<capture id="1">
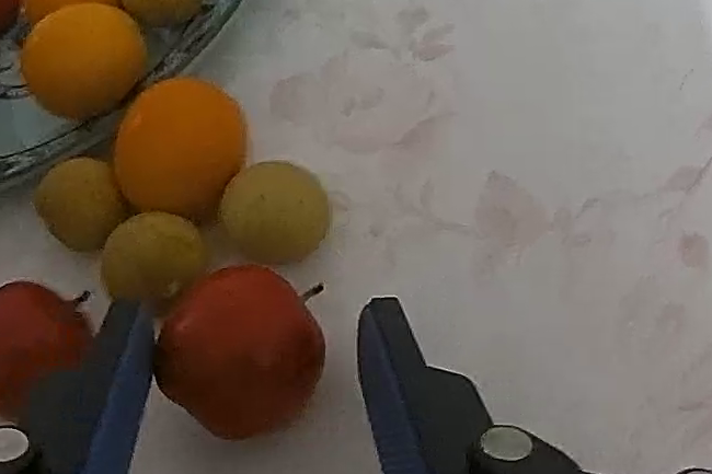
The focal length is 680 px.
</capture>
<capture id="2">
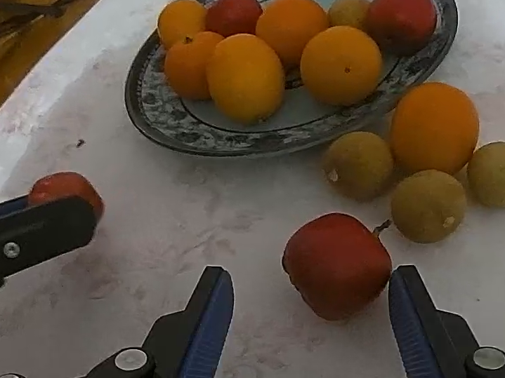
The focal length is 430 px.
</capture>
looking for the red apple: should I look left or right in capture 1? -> Left.
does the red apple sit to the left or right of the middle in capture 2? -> Right.
